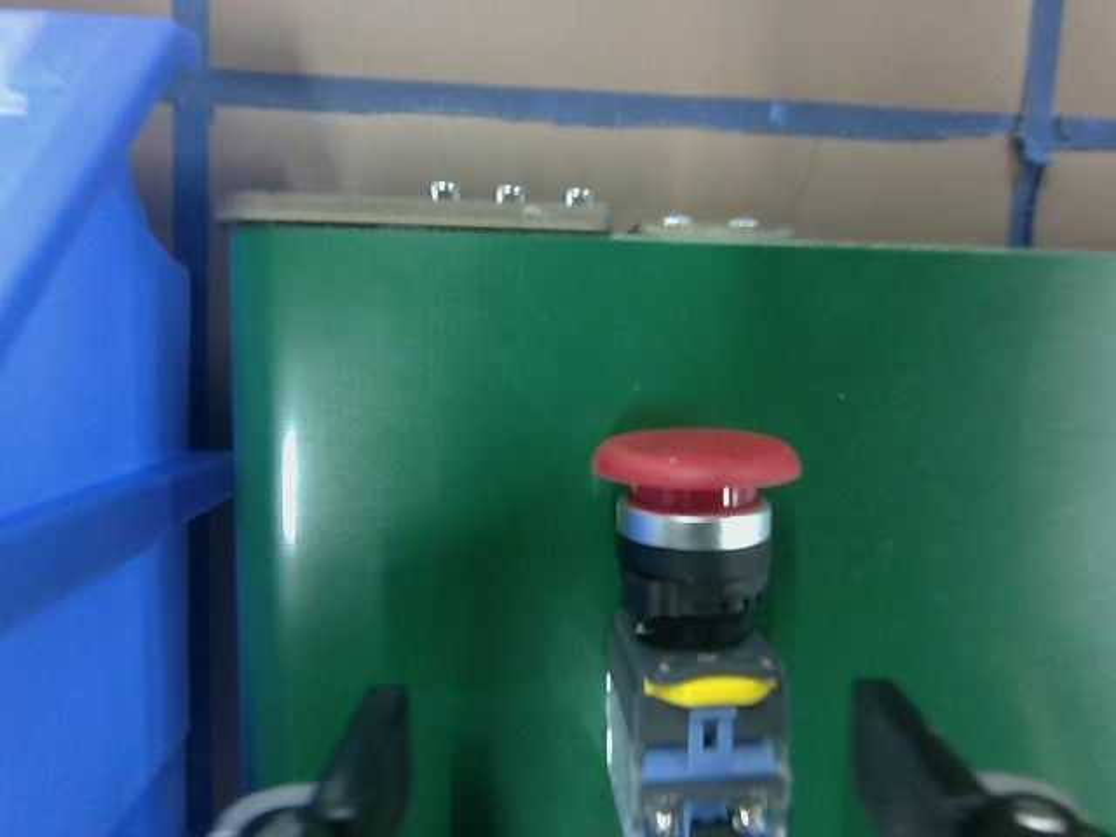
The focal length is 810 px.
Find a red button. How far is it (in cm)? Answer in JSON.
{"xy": [687, 469], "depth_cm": 15.2}
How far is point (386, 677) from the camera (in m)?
0.171
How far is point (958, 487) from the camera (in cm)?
17.6
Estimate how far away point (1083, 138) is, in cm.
24.4
